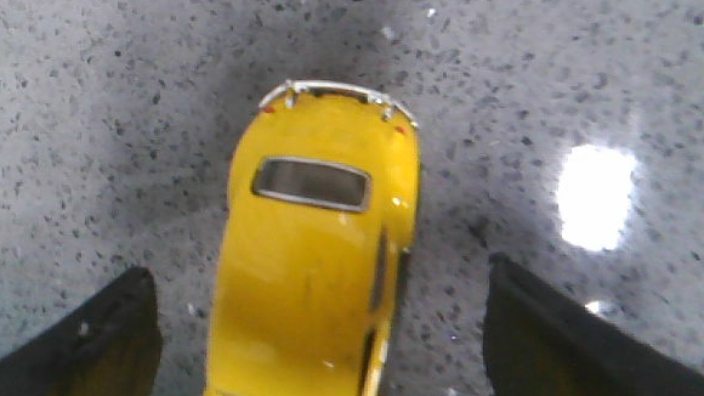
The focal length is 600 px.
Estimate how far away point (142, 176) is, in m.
0.172
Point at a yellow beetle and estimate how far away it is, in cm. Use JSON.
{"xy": [322, 191], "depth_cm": 12.9}
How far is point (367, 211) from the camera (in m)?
0.128
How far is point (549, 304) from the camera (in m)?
0.099
